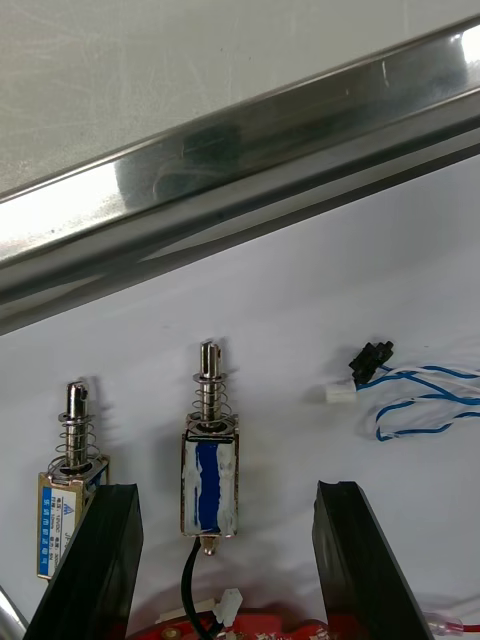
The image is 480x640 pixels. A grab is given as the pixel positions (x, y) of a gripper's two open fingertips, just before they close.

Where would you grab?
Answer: [[144, 462], [274, 459]]

